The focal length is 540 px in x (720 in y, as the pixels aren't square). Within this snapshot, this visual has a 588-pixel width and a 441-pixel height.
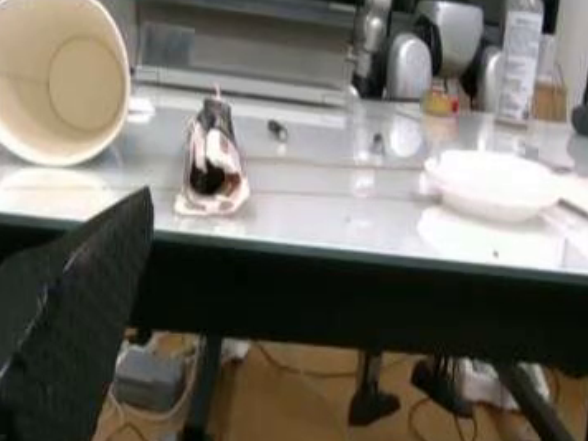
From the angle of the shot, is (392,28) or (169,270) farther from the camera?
(392,28)

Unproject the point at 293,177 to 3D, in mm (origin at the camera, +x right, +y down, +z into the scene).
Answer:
(1, -24, 400)

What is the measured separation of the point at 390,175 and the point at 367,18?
2.671ft

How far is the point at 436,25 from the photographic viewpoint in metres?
1.143

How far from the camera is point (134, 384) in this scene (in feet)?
5.342

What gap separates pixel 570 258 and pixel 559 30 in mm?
2526

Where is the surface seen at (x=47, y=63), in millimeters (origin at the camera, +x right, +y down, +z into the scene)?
(-166, -80, 368)

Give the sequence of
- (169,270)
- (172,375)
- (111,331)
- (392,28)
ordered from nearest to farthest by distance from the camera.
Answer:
(111,331), (169,270), (392,28), (172,375)

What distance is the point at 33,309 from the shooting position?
8.5 centimetres

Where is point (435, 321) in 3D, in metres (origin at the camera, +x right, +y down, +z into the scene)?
(0.080, 0.042, 0.297)

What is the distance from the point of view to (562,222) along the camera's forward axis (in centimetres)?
37.2

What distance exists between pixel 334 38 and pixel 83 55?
238.3cm

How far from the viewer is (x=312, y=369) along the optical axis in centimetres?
192.8

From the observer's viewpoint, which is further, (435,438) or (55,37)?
(435,438)

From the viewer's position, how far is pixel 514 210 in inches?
13.84

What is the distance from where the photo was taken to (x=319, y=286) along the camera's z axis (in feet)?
0.948

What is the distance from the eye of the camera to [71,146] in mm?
364

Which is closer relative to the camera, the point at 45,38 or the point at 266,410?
the point at 45,38

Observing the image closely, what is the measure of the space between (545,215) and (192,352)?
61.88 inches

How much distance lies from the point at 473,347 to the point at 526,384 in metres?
1.532

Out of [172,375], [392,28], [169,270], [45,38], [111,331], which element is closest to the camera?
[111,331]

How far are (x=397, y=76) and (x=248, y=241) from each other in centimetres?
89.7

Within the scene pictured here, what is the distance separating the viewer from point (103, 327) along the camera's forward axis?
0.105 m
